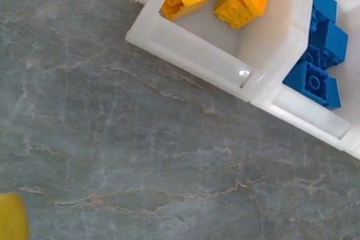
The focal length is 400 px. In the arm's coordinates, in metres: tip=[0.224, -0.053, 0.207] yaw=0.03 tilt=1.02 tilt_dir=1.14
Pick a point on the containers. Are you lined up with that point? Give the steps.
Containers: at (216, 57)
Where the gripper would land if lowered straight down: (35, 227)
Offset right in the picture ≈ 0.108 m
Offset up in the picture ≈ 0.128 m
Picture right, in the arm's axes = (cos(yaw), sin(yaw)) = (cos(0.03), sin(0.03)) = (1.000, 0.030)
Picture up, in the arm's axes = (-sin(yaw), cos(yaw)) = (-0.030, 1.000)
Move = offset right × picture right + offset up × picture up = 0.108 × (1.000, 0.030) + 0.128 × (-0.030, 1.000) = (0.104, 0.131) m
Target = tip + move = (0.224, -0.053) + (0.104, 0.131) = (0.328, 0.078) m
Length of the move = √(0.104² + 0.131²) = 0.167 m
Lined up (within 0.02 m)? 0.167 ≥ 0.02, so no
